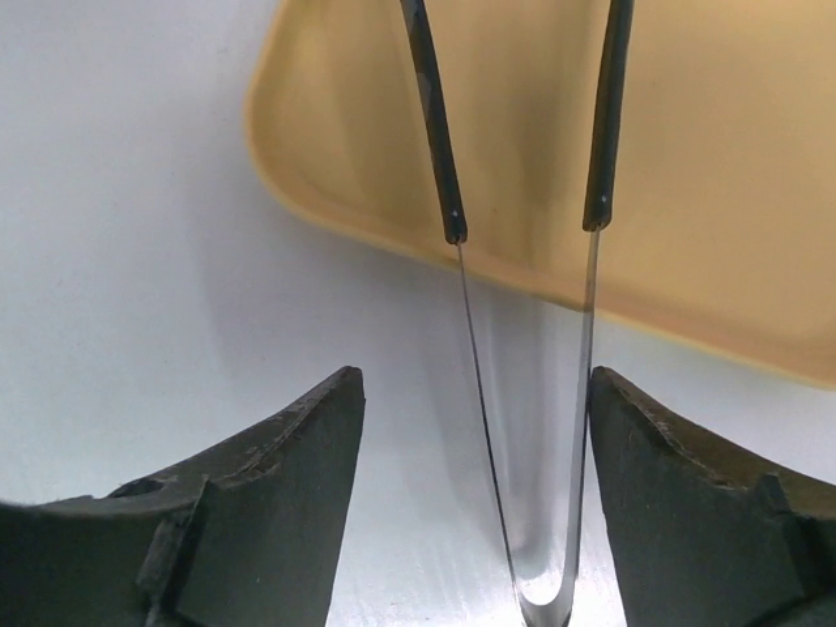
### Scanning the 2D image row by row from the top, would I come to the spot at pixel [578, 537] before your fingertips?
No.

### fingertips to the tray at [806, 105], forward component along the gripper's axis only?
Estimated 9 cm.

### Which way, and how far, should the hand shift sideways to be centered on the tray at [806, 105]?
Close to 11 cm right.

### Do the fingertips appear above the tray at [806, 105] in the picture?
No.

